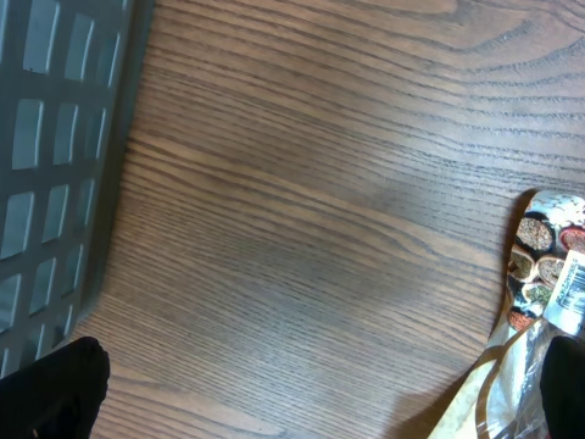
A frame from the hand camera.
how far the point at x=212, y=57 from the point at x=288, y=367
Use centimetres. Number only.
19.8
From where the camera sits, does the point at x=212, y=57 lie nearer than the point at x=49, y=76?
no
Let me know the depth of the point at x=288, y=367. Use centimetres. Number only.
26.0
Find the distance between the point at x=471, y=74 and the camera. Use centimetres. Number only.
21.0
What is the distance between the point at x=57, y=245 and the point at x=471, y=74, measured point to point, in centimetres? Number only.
23.4
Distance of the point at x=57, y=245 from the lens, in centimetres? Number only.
20.5
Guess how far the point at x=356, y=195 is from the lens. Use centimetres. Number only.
23.2
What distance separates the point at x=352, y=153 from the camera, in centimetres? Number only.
22.8
